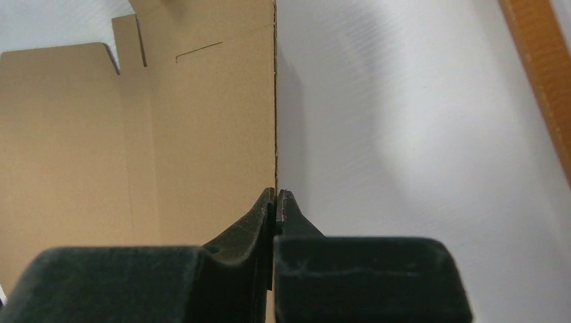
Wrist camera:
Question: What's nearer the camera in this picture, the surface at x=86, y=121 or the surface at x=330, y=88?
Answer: It's the surface at x=330, y=88.

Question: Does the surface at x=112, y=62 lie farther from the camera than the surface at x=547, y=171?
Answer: Yes.

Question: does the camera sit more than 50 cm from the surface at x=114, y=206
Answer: No.

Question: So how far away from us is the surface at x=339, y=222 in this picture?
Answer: Roughly 22.2 cm.

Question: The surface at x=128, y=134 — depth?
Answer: Depth: 24.2 cm.

